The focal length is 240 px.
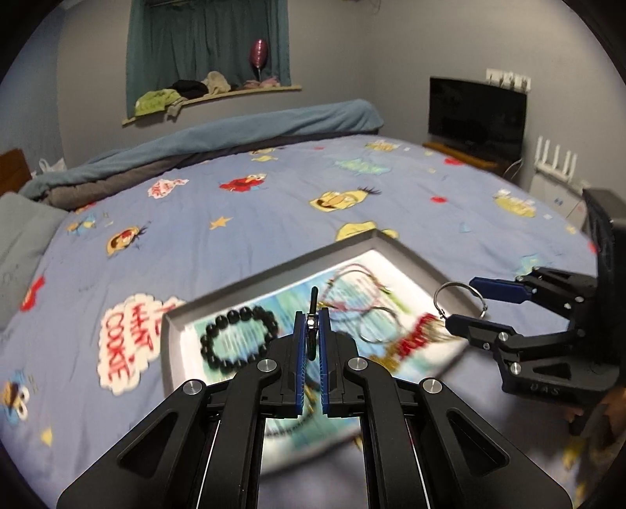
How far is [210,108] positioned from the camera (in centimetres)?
162.7

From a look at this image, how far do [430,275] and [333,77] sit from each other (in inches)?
94.30

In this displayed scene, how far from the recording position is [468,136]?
1140 millimetres

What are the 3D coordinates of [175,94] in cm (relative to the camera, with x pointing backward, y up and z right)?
(-137.6, 133.0, -111.5)

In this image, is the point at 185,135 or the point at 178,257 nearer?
the point at 178,257

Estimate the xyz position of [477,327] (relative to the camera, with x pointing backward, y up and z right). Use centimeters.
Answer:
(-13.2, -4.7, 11.3)

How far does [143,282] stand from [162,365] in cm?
19.2

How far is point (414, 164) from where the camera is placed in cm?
67.1

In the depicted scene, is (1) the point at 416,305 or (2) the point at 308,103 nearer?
(1) the point at 416,305

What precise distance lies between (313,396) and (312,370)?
26 millimetres

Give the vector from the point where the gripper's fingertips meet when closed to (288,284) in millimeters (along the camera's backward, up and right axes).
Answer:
(-163, 3, -29)

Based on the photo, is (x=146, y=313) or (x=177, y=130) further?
(x=177, y=130)

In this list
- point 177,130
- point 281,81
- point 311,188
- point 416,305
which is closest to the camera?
point 416,305

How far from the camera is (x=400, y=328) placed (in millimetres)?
235

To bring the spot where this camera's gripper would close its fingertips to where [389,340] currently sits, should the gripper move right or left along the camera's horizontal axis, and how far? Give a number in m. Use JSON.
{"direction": "right", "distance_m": 0.078}

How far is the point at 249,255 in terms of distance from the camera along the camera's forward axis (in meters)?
0.36

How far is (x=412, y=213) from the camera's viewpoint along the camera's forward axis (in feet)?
1.40

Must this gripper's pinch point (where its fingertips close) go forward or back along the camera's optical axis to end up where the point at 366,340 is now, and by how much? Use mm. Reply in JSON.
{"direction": "forward", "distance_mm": 98}

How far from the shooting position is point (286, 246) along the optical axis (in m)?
0.37

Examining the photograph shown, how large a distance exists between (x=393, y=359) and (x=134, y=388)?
0.27m

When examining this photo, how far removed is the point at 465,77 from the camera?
98.0 cm

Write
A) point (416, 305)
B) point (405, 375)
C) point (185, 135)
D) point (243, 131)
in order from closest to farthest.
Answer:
1. point (405, 375)
2. point (416, 305)
3. point (185, 135)
4. point (243, 131)

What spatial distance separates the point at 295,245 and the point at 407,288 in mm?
177

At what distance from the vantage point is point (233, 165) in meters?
0.77

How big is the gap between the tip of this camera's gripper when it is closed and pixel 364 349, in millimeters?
117

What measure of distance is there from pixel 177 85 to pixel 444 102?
7.118 ft

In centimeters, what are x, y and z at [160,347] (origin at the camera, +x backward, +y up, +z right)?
(-19.4, -8.9, -15.2)
